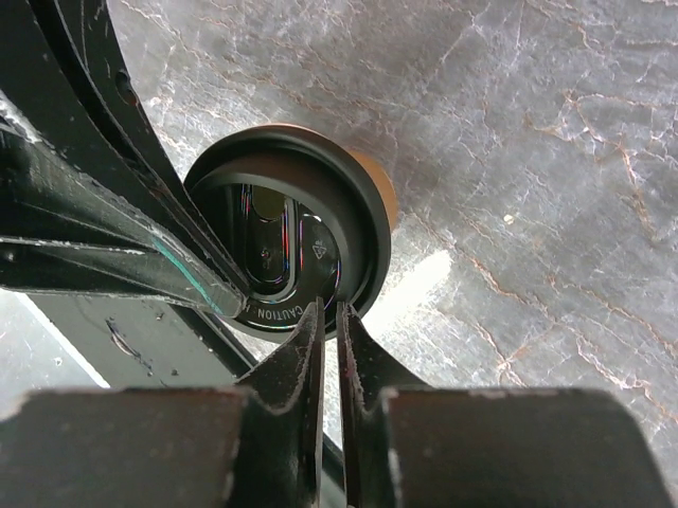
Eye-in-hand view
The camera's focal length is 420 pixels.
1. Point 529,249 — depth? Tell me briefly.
From the lens, point 529,249 is about 22.3 centimeters away.
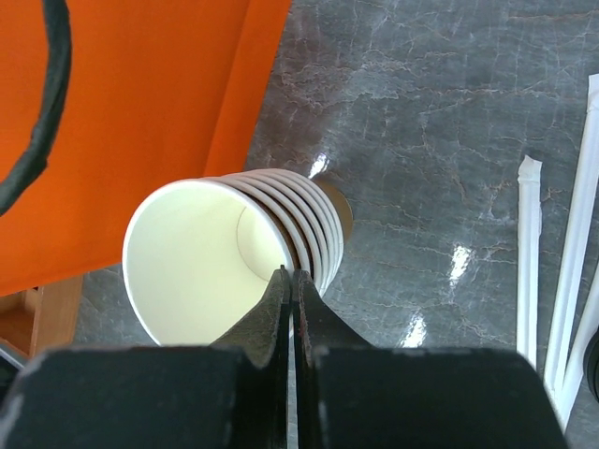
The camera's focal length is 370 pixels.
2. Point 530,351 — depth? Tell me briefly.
From the lens, point 530,351 is about 26.9 centimeters away.
